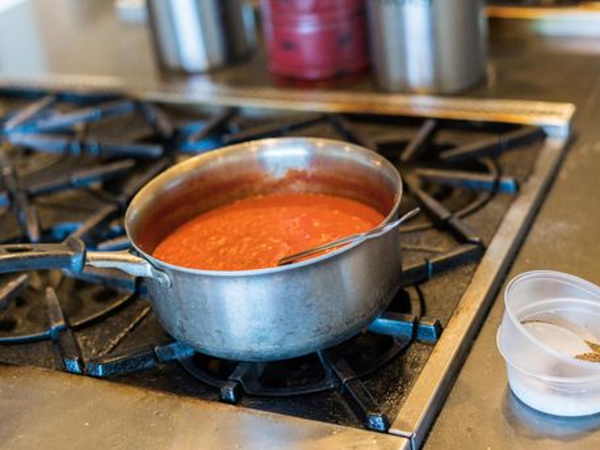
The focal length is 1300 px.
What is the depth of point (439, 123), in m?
1.33
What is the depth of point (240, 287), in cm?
91.6
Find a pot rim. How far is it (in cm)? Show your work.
Position in the image: (261, 144)
Endpoints: (125, 228), (401, 179)
Span in the image = √((401 - 125)² + (228 - 179)²) = 280 px
Physical span ≈ 23.2 cm
Distance from the camera = focal length · physical span / span in the image = 1300 · 23.2 / 280 = 107.7 cm
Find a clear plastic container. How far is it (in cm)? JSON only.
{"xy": [559, 339], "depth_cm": 96.2}
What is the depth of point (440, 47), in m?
1.35
